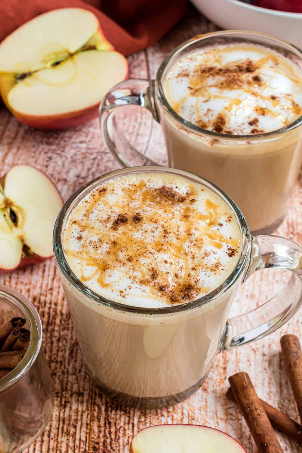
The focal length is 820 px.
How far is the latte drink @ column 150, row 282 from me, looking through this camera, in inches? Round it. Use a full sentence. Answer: In this image, the depth of the latte drink @ column 150, row 282 is roughly 14in.
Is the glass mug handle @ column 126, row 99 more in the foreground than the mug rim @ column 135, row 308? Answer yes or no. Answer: no
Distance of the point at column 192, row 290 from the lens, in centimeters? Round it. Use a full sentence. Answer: The distance from the camera to the point at column 192, row 290 is 35cm.
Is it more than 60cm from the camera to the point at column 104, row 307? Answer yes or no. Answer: no
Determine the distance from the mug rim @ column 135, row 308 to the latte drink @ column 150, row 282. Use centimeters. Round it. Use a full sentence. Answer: A string stretched from the mug rim @ column 135, row 308 to the latte drink @ column 150, row 282 would measure 2cm.
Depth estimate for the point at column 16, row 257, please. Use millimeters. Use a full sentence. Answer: The z-distance from the camera to the point at column 16, row 257 is 465mm.
